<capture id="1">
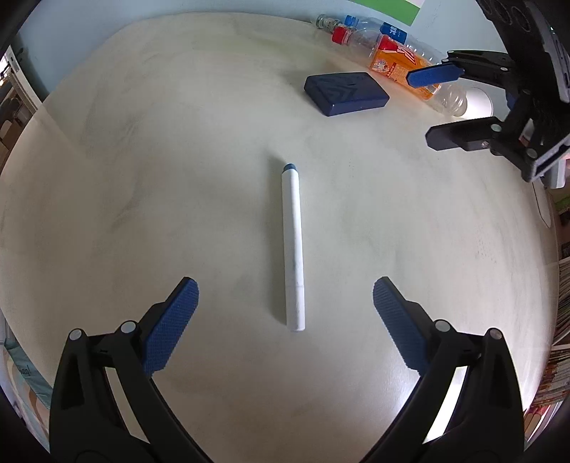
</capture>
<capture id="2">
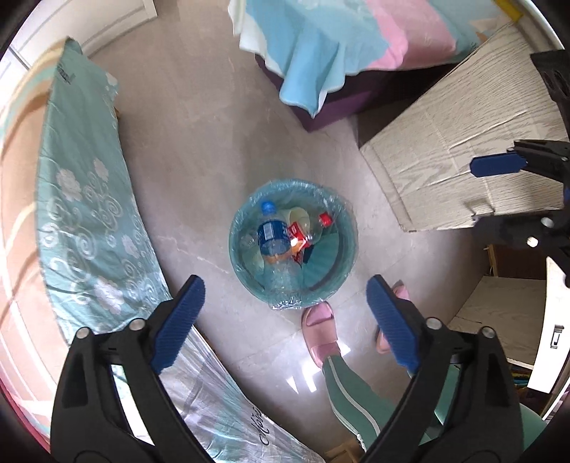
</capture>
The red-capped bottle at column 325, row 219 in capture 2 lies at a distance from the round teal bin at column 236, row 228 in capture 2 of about 18 cm.
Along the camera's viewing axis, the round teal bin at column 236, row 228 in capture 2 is 38 cm out.
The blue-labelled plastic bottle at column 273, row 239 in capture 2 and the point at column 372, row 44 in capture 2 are 43 cm apart.
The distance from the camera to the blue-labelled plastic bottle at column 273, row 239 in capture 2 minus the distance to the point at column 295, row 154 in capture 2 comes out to -29 cm.
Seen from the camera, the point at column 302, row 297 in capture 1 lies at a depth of 15 cm.
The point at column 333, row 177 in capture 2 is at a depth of 70 cm.
